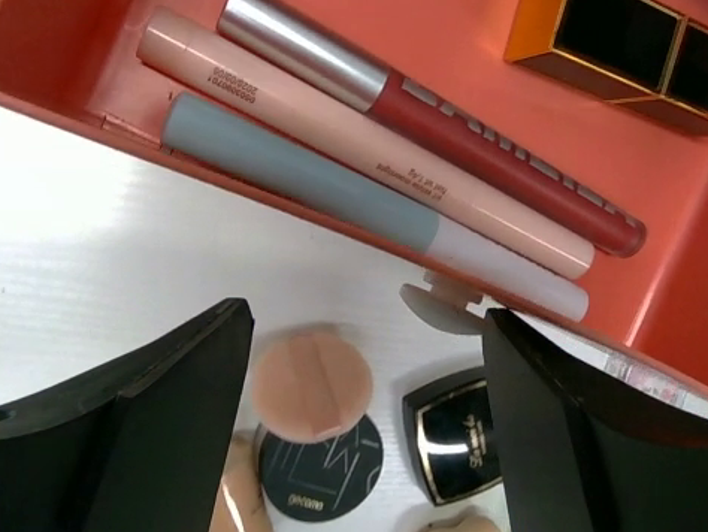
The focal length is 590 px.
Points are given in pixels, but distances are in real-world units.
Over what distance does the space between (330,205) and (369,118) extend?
0.024m

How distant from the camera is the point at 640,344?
186mm

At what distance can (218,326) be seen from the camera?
12.8 cm

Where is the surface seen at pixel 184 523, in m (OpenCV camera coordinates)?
(-0.031, 0.047, 0.109)

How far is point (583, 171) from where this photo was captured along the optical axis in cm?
17.0

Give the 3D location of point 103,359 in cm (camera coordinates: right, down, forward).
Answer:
(-11.5, 4.3, 27.8)

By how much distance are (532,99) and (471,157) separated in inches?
1.15

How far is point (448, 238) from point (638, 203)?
0.069m

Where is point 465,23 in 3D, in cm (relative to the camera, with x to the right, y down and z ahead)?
(3.0, -6.5, 15.4)

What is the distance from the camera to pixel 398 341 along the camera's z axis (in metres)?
0.323

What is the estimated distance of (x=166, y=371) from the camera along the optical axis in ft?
0.326

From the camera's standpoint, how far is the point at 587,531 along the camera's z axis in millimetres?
72

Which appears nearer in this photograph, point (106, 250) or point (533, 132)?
point (533, 132)

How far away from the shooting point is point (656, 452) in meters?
0.054

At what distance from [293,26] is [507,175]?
67 mm

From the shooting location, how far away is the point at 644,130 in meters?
0.173

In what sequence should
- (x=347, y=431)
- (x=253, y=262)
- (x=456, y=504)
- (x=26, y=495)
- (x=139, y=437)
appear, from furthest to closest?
(x=456, y=504)
(x=253, y=262)
(x=347, y=431)
(x=139, y=437)
(x=26, y=495)

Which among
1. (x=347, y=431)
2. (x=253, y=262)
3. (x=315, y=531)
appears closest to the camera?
(x=347, y=431)

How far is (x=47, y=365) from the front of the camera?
27.1cm

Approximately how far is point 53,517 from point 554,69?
146 mm

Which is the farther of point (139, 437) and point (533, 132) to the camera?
point (533, 132)

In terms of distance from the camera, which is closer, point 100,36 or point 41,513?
point 41,513

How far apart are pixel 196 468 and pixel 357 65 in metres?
0.096
